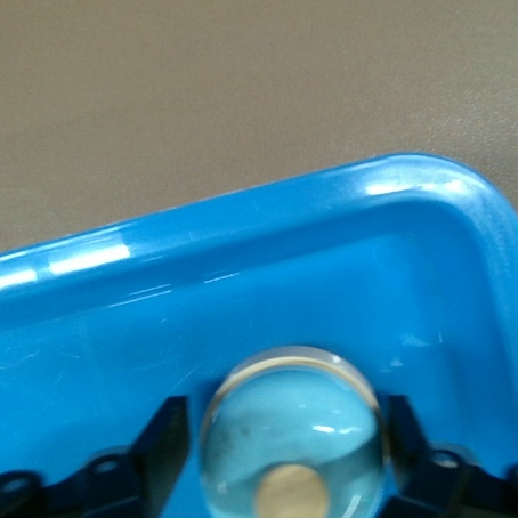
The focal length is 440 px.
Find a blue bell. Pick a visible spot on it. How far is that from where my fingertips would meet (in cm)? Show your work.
Where the fingertips would meet: at (286, 411), depth: about 16.4 cm
Blue bell: at (290, 436), depth: about 12.4 cm
Forward = object depth - fingertip depth = 12.4 - 16.4 = -4.0 cm
Right of the fingertips: about 0.4 cm
Down from the fingertips: about -0.7 cm
Total distance = sqrt(forward^2 + right^2 + down^2) = sqrt((-4.0)^2 + 0.4^2 + (-0.7)^2) = 4.1 cm
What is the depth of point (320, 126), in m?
0.159
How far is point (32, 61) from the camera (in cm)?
16.0
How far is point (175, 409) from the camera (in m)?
0.142
